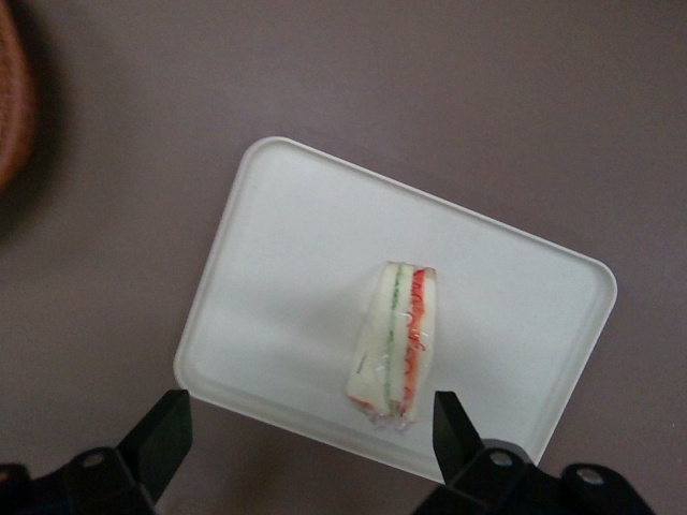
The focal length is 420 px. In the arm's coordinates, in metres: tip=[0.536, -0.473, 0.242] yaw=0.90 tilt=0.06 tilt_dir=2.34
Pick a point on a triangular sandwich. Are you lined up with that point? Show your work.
Triangular sandwich: pixel (393, 343)
Going straight down, the gripper lands at: (330, 291)
Error right in the image: about 0.056 m
Error up in the image: about -0.042 m
Image right, in the arm's axes = (cos(yaw), sin(yaw)) = (cos(0.90), sin(0.90)) = (0.622, 0.783)
Image up, in the arm's axes = (-sin(yaw), cos(yaw)) = (-0.783, 0.622)
Move = error right * image right + error up * image up = 0.056 * (0.622, 0.783) + (-0.042) * (-0.783, 0.622) = (0.068, 0.018) m
Target = tip + move = (0.536, -0.473) + (0.068, 0.018) = (0.604, -0.455) m
Length of the move = sqrt(0.068^2 + 0.018^2) = 0.070 m
Lined up (within 0.02 m)? 0.070 >= 0.02, so no
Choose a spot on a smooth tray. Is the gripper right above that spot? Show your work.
Smooth tray: pixel (290, 225)
Going straight down, the gripper lands at: (330, 291)
Error right in the image: about -0.036 m
Error up in the image: about 0.063 m
Image right, in the arm's axes = (cos(yaw), sin(yaw)) = (cos(0.90), sin(0.90)) = (0.622, 0.783)
Image up, in the arm's axes = (-sin(yaw), cos(yaw)) = (-0.783, 0.622)
Move = error right * image right + error up * image up = -0.036 * (0.622, 0.783) + 0.063 * (-0.783, 0.622) = (-0.072, 0.011) m
Target = tip + move = (0.536, -0.473) + (-0.072, 0.011) = (0.464, -0.462) m
Length of the move = sqrt((-0.072)^2 + 0.011^2) = 0.073 m
Lined up (within 0.02 m)? 0.073 >= 0.02, so no
